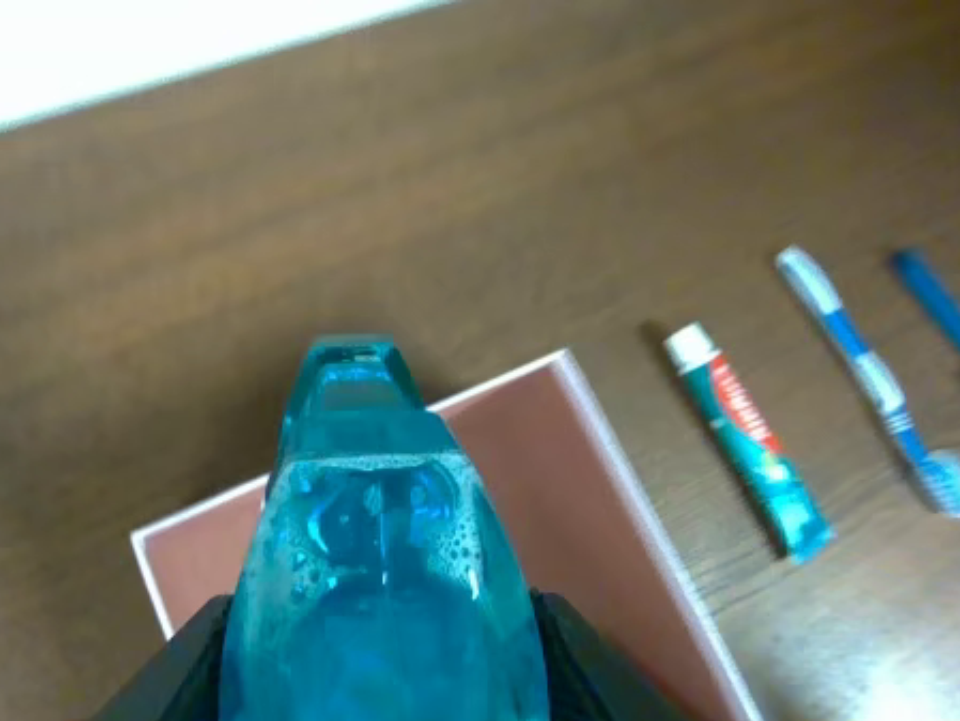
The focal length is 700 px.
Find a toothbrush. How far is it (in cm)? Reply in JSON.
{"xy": [946, 480], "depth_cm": 41.6}
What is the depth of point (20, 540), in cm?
33.3
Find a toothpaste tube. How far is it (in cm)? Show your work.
Position in the image: (747, 439)
Edges: (679, 333), (816, 550)
Size in the image = √((816 - 679)² + (550 - 333)²) = 257 px
Real size ≈ 14.5 cm
Depth = focal length · real size / size in the image = 700 · 14.5 / 257 = 39.5 cm
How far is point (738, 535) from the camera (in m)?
0.396
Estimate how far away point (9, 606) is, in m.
0.324
